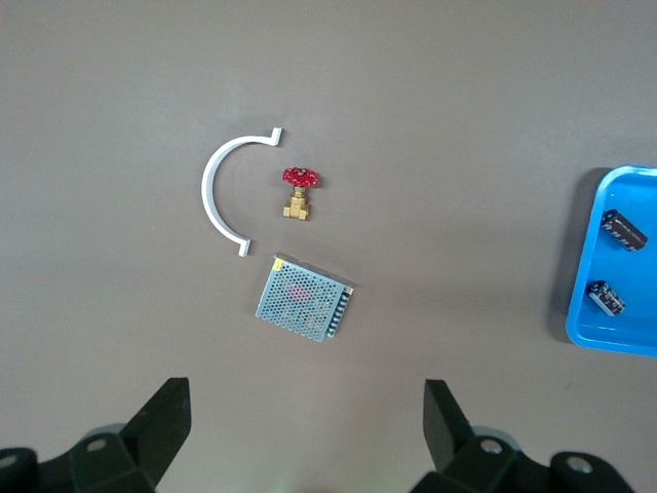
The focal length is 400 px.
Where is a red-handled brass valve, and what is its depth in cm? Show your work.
Position in the image: (300, 177)
Edges: (300, 168), (300, 219)
Size in pixels = 219 - 168 = 51 px
Real size: about 7.4 cm
Distance = focal length * real size / size in pixels = 400 * 7.4 / 51 = 58.0 cm
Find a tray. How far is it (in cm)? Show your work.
Position in the image: (628, 189)
Edges: (611, 171), (611, 350)
Size in pixels = 350 - 171 = 179 px
Real size: about 26.0 cm
Distance = focal length * real size / size in pixels = 400 * 26.0 / 179 = 58.1 cm
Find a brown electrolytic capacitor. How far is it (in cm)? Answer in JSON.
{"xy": [626, 233], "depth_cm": 54.6}
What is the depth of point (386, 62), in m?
0.562
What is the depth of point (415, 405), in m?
0.650
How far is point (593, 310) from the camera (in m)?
0.596
